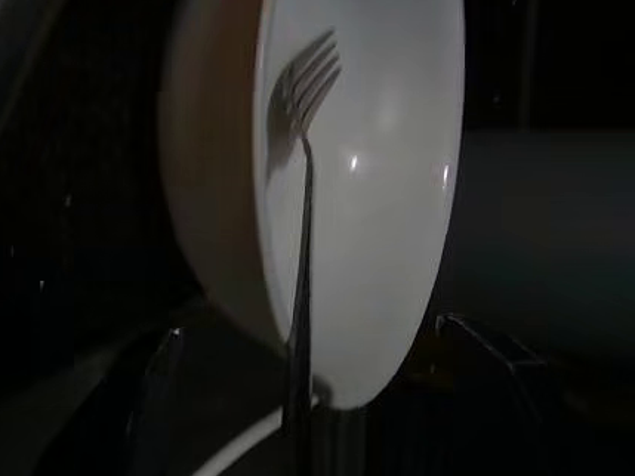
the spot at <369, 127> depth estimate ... 239 mm
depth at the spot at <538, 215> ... 291 mm
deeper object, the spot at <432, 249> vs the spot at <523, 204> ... The spot at <523, 204>
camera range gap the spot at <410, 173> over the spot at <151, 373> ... 154 mm
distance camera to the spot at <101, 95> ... 141 mm
